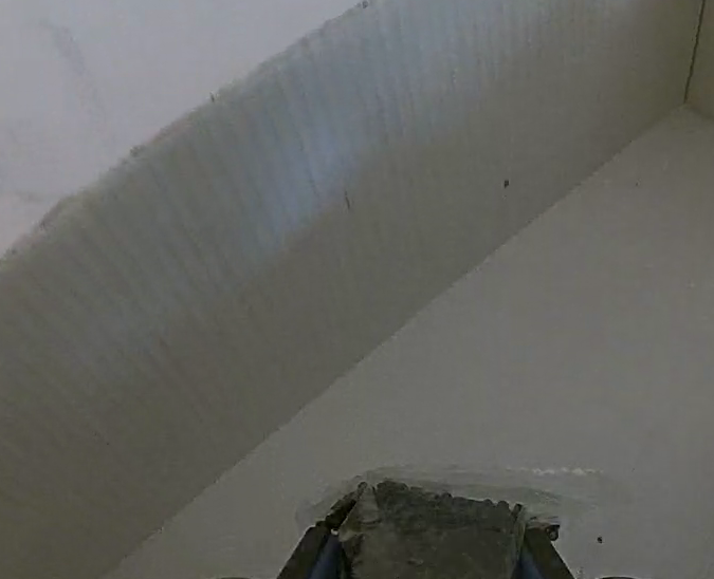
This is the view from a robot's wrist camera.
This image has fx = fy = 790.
Could you check if the spot at (677, 414) is closer to the camera than 30cm? yes
Is the spot at (75, 119) more in the foreground than the spot at (66, 286)? no
What depth does the camera see the spot at (122, 408) at, in cm? 17.2cm
From this vantage point, how far off is the spot at (463, 21), in cm? 17.2cm
what is distance of the spot at (243, 362) to the camera
Use cm. 19.4cm
